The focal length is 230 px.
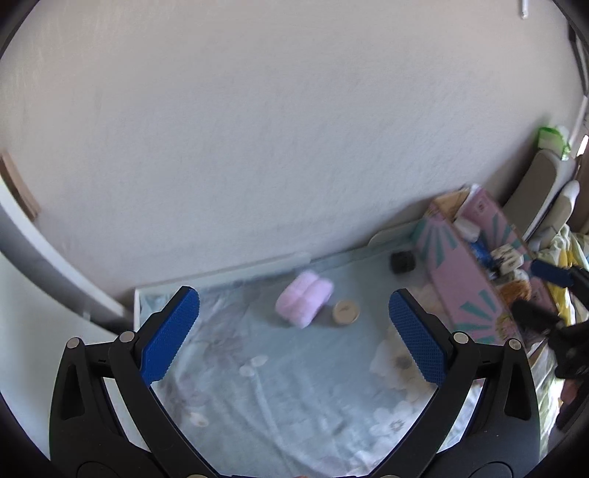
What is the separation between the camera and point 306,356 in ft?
0.821

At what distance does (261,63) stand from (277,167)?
85 millimetres

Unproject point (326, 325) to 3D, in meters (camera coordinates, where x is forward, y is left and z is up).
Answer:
(0.273, -0.041, -0.120)

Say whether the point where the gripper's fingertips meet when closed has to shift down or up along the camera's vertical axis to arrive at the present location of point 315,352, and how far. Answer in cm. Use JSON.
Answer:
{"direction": "down", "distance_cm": 11.5}

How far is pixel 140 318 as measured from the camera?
24.4 centimetres

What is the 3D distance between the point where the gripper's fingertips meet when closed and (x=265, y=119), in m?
0.116

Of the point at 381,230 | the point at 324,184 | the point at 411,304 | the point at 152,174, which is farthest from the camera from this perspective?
the point at 381,230

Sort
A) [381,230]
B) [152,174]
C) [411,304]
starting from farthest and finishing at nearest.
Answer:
[381,230], [152,174], [411,304]

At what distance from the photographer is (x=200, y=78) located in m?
0.104

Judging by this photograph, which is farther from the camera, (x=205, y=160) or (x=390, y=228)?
(x=390, y=228)

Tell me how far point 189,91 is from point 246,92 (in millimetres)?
37

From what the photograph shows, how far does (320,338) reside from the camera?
0.866 feet

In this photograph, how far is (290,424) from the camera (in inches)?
7.65

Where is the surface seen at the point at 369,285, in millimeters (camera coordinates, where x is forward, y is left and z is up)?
(307, -107, -75)

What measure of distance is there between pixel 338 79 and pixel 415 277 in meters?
0.297

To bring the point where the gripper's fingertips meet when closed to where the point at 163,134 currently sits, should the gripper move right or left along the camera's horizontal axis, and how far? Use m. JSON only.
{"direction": "left", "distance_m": 0.090}

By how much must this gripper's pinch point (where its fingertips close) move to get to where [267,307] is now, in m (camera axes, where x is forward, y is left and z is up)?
(0.155, 0.035, -0.064)

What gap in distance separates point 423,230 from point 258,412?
1.132 ft

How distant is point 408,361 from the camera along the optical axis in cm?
23.2

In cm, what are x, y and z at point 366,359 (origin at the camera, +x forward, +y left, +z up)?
(24.7, -9.2, -16.2)

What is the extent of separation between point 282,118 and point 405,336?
0.495 ft

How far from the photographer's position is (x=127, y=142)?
116 mm

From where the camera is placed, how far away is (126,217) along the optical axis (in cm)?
16.8

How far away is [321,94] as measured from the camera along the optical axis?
13.4 centimetres

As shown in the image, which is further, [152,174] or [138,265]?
[138,265]

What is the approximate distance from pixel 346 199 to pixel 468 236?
0.256 m
